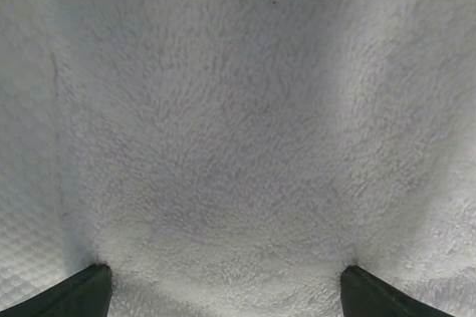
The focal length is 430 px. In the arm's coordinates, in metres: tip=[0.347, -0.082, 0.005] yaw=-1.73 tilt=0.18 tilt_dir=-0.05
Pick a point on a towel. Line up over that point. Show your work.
Towel: pixel (229, 132)
Going straight down, the gripper lands at: (225, 264)
Gap right in the image ≈ 0.002 m
Gap up in the image ≈ 0.052 m
Image right, in the arm's axes = (cos(yaw), sin(yaw)) = (cos(-1.73), sin(-1.73)) = (-0.159, -0.987)
Image up, in the arm's axes = (-sin(yaw), cos(yaw)) = (0.987, -0.159)
Move = gap right × image right + gap up × image up = 0.002 × (-0.159, -0.987) + 0.052 × (0.987, -0.159) = (0.051, -0.010) m
Goal = tip + move = (0.347, -0.082) + (0.051, -0.010) = (0.398, -0.092) m
Length of the move = √(0.051² + (-0.010)²) = 0.052 m
Lined up before the move (within 0.02 m)? 0.052 ≥ 0.02, so no
